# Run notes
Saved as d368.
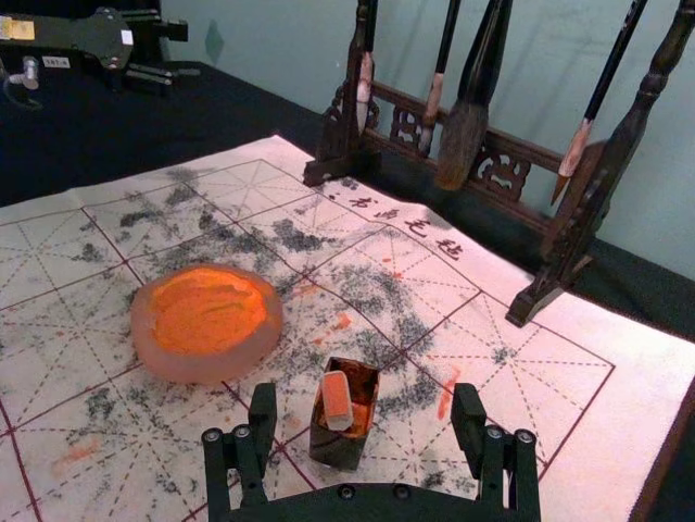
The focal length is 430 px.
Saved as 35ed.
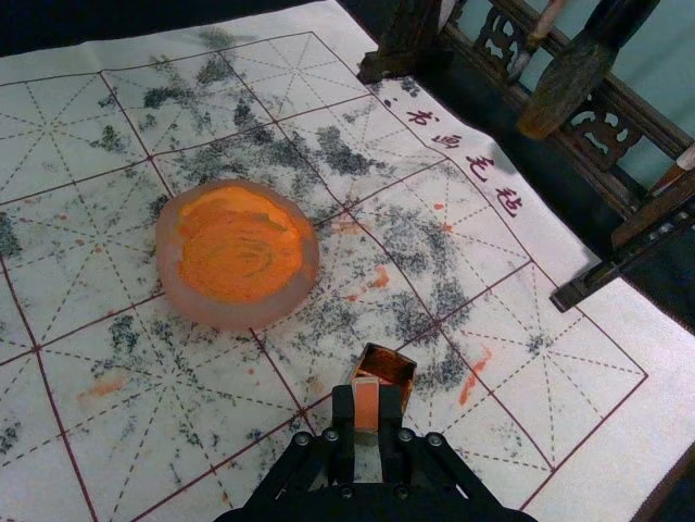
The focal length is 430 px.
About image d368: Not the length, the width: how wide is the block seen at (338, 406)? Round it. 1 cm
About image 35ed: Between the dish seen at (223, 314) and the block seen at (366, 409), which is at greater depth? the dish
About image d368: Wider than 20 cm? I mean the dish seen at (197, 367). no
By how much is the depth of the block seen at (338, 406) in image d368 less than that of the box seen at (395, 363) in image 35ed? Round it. 4 cm
